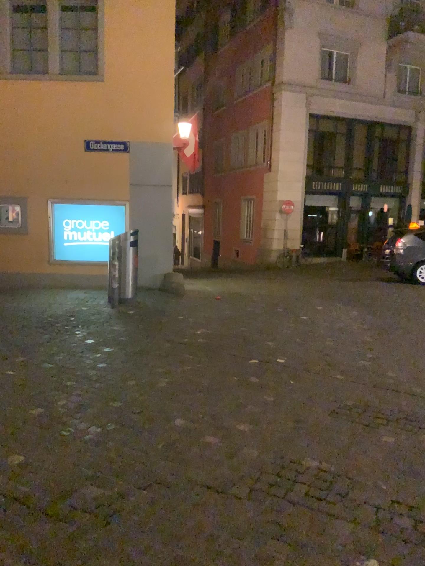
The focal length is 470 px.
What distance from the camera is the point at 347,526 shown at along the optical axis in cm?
227

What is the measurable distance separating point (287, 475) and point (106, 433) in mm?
1262

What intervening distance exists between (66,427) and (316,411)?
184cm

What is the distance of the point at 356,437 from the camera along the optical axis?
3.16 meters

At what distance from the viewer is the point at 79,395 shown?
152 inches

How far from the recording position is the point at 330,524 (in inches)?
90.0

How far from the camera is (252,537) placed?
2197 mm

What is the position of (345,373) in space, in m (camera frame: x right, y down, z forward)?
(1.26, 0.91, 4.42)

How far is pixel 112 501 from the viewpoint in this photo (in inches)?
96.7

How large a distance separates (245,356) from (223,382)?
2.66 feet

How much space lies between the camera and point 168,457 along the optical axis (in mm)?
2896

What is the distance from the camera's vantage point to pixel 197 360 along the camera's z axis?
4836 millimetres

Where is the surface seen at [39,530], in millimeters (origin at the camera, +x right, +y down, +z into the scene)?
(-816, 1207, 2234)

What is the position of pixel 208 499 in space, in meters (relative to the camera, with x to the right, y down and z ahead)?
(-0.02, 1.18, 2.48)

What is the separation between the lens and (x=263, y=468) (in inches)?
109

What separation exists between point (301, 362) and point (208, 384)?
1.11m
